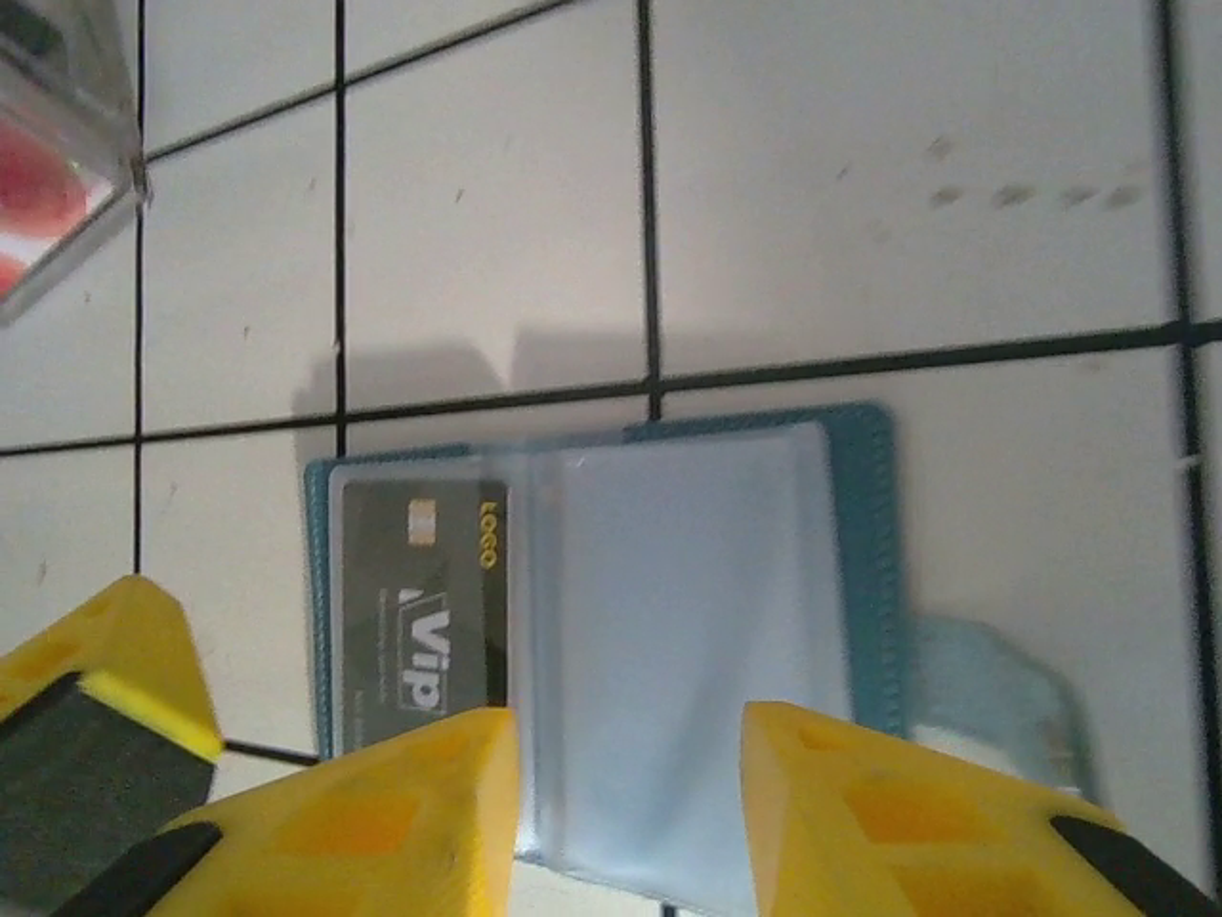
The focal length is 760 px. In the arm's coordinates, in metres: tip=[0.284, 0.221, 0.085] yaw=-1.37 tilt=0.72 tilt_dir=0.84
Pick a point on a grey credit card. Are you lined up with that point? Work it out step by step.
Grey credit card: pixel (422, 612)
Spot straight below the gripper: (777, 665)
Gap right in the picture ≈ -0.089 m
Gap up in the picture ≈ 0.008 m
Picture right, in the arm's axes = (cos(yaw), sin(yaw)) = (cos(-1.37), sin(-1.37)) = (0.199, -0.980)
Picture up, in the arm's axes = (-sin(yaw), cos(yaw)) = (0.980, 0.199)
Move = gap right × picture right + gap up × picture up = -0.089 × (0.199, -0.980) + 0.008 × (0.980, 0.199) = (-0.010, 0.089) m
Target = tip + move = (0.284, 0.221) + (-0.010, 0.089) = (0.274, 0.310) m
Length of the move = √((-0.010)² + 0.089²) = 0.090 m
Lined up (within 0.02 m)? 0.090 ≥ 0.02, so no
